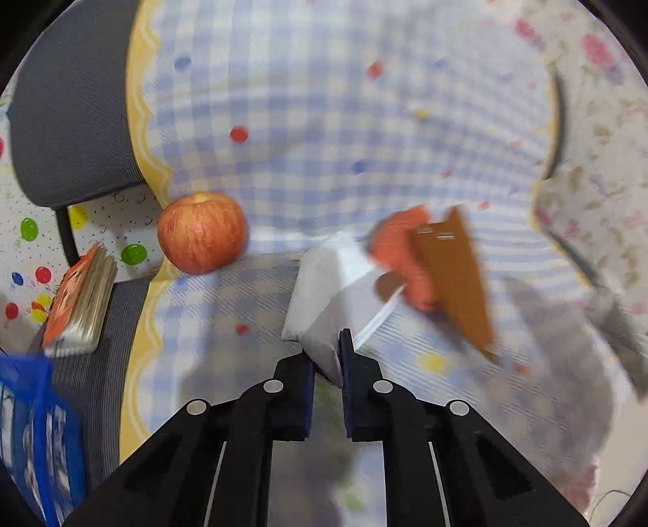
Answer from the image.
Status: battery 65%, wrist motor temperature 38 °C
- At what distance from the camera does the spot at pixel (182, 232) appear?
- About 0.168 m
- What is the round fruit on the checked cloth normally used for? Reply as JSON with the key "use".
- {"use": "eating"}
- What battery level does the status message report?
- The battery level is 65%.
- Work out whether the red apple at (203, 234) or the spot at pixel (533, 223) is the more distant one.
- The spot at pixel (533, 223)
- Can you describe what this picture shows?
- A black gripper reaches over a blue-and-white checked cloth with a yellow border, on which lie an apple, a white object and some orange and brown items, with a blue basket at the lower left.
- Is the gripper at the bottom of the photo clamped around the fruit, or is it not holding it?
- The gripper is not holding the fruit.
